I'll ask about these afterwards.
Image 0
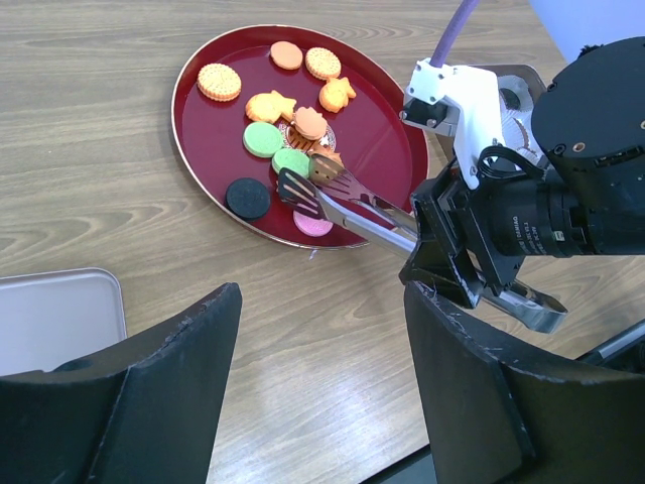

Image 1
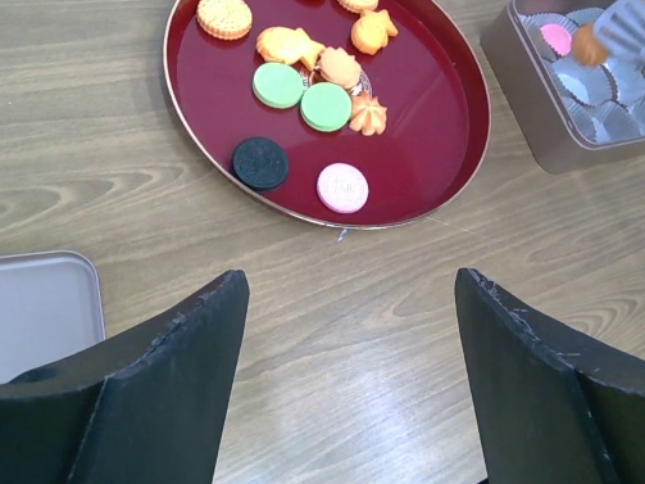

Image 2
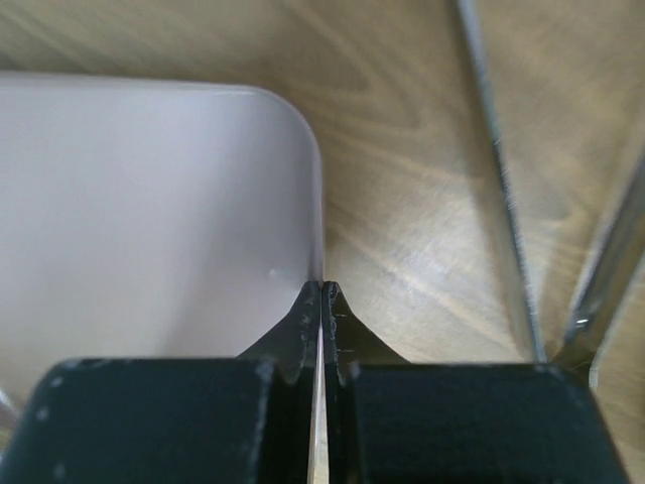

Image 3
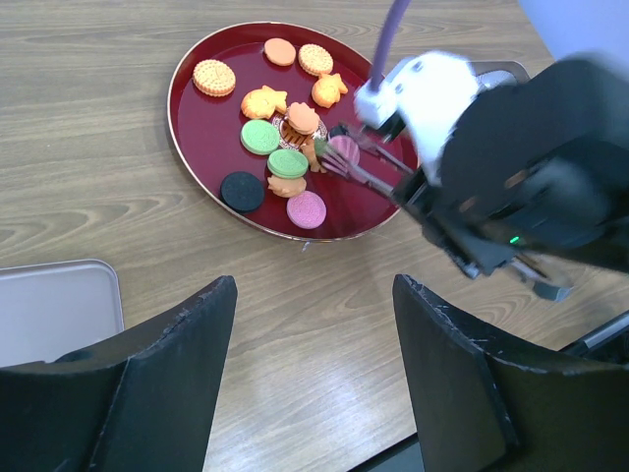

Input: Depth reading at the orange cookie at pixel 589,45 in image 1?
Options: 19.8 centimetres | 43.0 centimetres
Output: 43.0 centimetres
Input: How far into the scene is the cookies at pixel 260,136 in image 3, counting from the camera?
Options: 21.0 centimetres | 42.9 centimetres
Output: 42.9 centimetres
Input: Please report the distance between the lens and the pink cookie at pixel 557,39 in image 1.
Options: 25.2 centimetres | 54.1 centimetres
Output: 54.1 centimetres
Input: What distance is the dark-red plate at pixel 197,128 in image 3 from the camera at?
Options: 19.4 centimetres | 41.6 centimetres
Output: 41.6 centimetres
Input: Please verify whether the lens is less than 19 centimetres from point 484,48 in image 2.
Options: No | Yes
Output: Yes
